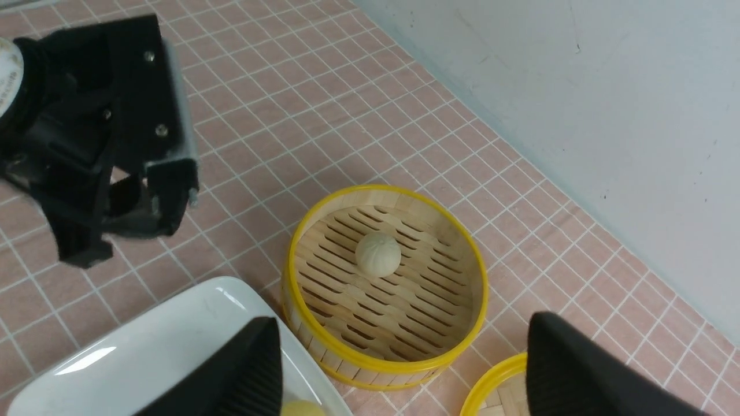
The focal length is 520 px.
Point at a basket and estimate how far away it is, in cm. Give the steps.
Position in the image: (384, 328)
Edge pixels: (317, 204), (447, 365)
Size in pixels = √((447 − 317)² + (365 − 204)²) = 207 px
Real size ≈ 22.7 cm
Depth = focal length × real size ÷ size in pixels = 520 × 22.7 ÷ 207 = 57.0 cm
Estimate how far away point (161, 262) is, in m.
0.581
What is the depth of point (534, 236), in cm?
73.1
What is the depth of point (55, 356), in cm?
50.1
